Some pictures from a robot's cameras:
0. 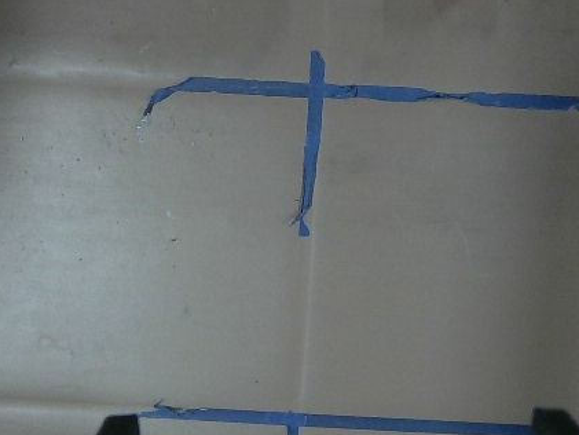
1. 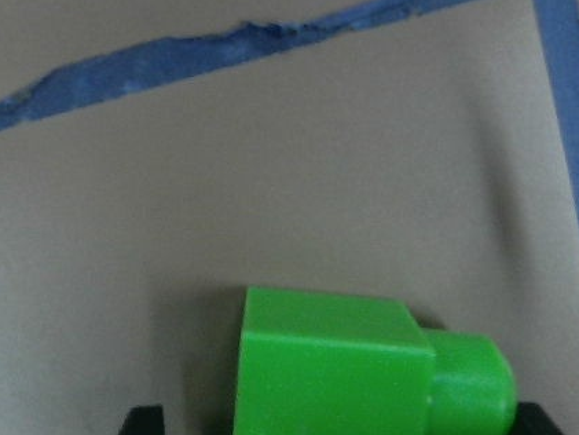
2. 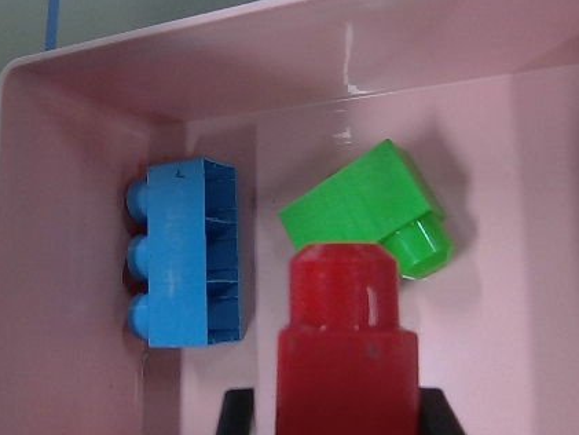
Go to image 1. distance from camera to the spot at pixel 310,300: 147 millimetres
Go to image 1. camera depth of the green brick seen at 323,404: 126 millimetres
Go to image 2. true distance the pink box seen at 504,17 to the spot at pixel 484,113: 67 millimetres
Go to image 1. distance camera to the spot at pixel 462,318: 157 millimetres
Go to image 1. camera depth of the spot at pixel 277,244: 153 millimetres
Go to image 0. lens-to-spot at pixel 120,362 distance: 471 millimetres
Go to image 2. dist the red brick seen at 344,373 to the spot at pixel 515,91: 202 millimetres
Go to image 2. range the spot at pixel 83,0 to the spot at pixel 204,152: 155 millimetres
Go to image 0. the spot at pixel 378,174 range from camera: 447 millimetres
